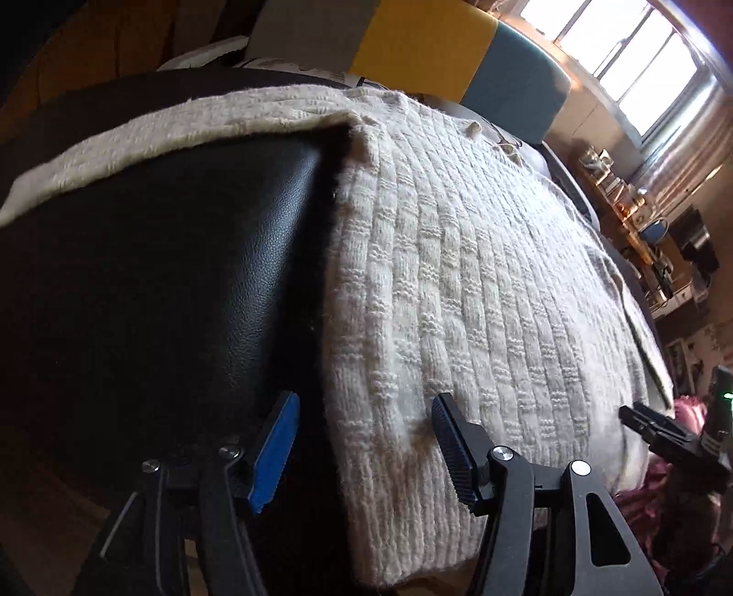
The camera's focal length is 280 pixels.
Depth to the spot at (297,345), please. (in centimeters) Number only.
12.9
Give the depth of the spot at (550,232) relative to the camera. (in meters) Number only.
0.278
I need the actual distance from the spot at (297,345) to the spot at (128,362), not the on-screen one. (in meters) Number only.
0.084
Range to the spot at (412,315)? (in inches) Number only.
5.4
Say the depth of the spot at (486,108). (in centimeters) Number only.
69.0
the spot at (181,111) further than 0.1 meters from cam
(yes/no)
Yes
